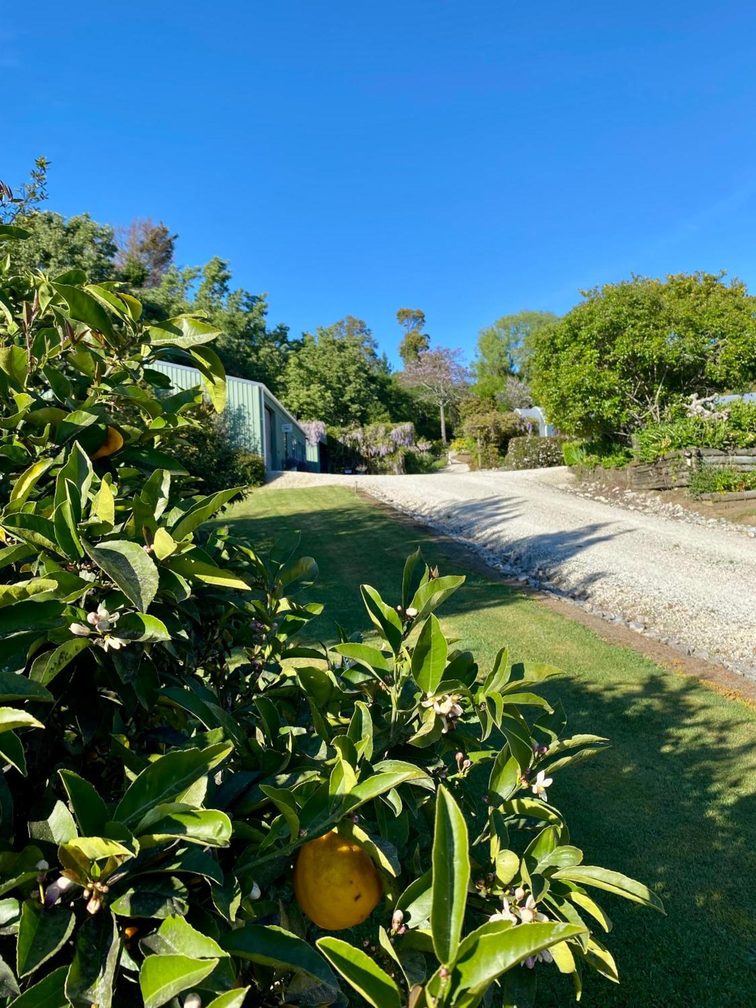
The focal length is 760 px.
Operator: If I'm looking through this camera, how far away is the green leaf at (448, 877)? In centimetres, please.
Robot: Roughly 50.8cm
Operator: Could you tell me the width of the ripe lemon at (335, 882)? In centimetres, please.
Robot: Roughly 6.6cm
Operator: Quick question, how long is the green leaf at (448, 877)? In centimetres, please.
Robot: Roughly 11.4cm
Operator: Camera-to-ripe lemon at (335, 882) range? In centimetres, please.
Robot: Roughly 53.1cm
